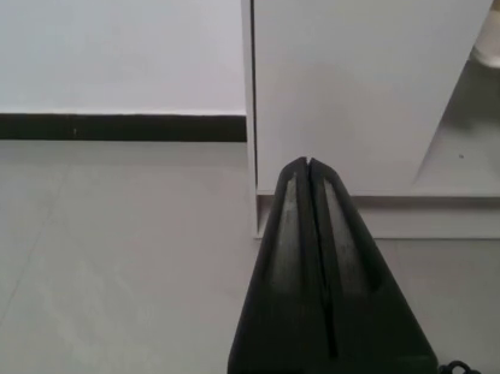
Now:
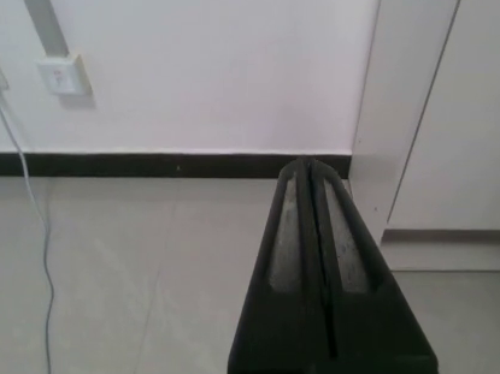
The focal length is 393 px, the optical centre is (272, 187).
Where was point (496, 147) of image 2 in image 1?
[346, 101]
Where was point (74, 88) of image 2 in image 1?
out of view
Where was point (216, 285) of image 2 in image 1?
[91, 252]
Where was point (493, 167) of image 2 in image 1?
[350, 125]
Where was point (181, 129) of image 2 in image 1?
[62, 87]
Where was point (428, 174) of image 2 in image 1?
[278, 133]
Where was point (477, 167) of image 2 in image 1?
[332, 125]
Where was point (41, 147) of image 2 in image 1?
out of view
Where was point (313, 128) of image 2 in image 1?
[205, 86]
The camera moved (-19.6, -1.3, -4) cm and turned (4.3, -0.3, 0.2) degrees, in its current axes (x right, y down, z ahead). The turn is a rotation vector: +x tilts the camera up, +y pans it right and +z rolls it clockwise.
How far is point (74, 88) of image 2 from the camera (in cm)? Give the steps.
Match in image 1: out of view, so can't triangulate
Estimated depth ≈ 66.7 cm
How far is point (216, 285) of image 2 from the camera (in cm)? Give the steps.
Match in image 1: (91, 252)
Lens distortion: small
Without the rotation = (91, 252) rotated by (-4.3, 0.3, -0.2) degrees = (91, 283)
Parallax in x = 91 - 216 = -125 px
Pixels from centre = 91 - 272 = -181 px
Depth = (focal length * move right - pixels from centre * move ahead) / parallax = (393 * (-19.6) - (-181) * (-4)) / (-125) = (-7702.8 - 724) / (-125) = -8426.8 / (-125) = 67.4 cm
